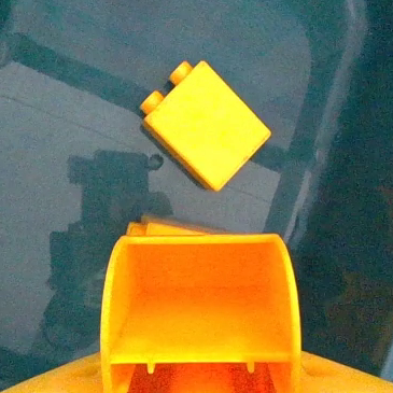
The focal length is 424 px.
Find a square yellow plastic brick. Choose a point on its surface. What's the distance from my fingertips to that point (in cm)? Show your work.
Where the fingertips would meet: pixel (202, 374), depth ≈ 9.3 cm
Square yellow plastic brick: pixel (207, 127), depth ≈ 15.7 cm
Ahead = object depth - fingertip depth = 15.7 - 9.3 = 6.4 cm
Right of the fingertips ≈ 0.3 cm
Down from the fingertips ≈ -6.8 cm
Total distance = √(ahead² + right² + down²) = √(6.4² + 0.3² + (-6.8)²) = 9.3 cm
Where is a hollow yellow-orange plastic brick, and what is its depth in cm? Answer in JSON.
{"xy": [199, 300], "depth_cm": 9.0}
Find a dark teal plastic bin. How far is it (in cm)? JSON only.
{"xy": [11, 192], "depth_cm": 16.3}
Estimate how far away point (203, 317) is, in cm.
8.2
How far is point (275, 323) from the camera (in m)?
0.078
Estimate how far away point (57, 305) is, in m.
0.169
